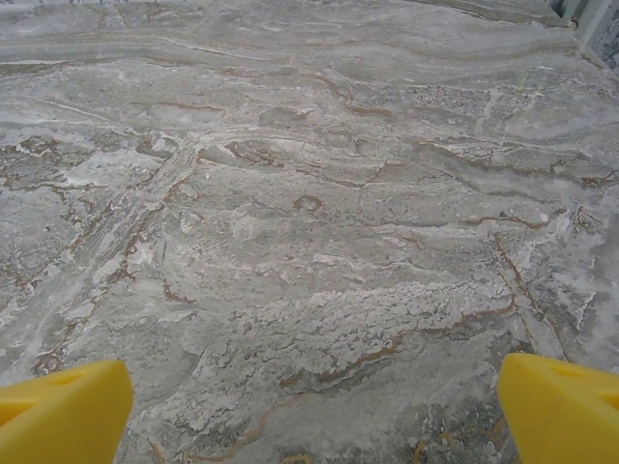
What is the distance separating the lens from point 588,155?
22.7 cm

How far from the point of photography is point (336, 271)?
0.587 feet

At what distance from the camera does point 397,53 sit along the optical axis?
0.984 ft

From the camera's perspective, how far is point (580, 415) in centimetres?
6.8

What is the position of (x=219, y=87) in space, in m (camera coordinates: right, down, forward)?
(-0.066, -0.105, 0.271)

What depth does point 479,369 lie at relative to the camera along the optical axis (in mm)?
151

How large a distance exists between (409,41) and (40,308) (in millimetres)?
317

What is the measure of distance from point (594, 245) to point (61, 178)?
0.953 feet

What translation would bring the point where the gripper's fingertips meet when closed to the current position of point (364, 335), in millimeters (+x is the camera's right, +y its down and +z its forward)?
(21, 8, 66)

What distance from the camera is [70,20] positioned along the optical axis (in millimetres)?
339

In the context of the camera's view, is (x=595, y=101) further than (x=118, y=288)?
Yes

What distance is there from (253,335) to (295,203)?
0.249 feet

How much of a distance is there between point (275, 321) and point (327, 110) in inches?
6.03

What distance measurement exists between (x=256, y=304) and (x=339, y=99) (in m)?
0.163

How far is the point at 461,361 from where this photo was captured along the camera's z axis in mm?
153

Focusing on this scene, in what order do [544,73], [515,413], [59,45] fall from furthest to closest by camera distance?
[59,45], [544,73], [515,413]

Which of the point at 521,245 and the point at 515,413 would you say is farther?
the point at 521,245

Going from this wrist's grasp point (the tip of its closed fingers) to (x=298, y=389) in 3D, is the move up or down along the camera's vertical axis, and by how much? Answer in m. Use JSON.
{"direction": "down", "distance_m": 0.026}

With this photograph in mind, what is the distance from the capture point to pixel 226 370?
0.496 feet

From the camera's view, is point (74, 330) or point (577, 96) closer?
point (74, 330)

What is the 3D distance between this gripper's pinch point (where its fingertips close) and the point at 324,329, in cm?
6.9

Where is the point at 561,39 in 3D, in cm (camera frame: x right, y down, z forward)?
(21.1, -16.3, 31.4)

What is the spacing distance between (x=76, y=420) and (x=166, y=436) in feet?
0.239

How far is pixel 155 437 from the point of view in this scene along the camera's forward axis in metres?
0.137

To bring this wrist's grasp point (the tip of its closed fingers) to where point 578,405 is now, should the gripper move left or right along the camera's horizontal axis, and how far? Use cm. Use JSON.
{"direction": "right", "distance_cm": 4.8}

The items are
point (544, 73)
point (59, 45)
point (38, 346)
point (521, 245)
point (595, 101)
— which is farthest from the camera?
point (59, 45)

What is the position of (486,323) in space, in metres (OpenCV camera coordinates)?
(0.076, 0.039, 0.163)
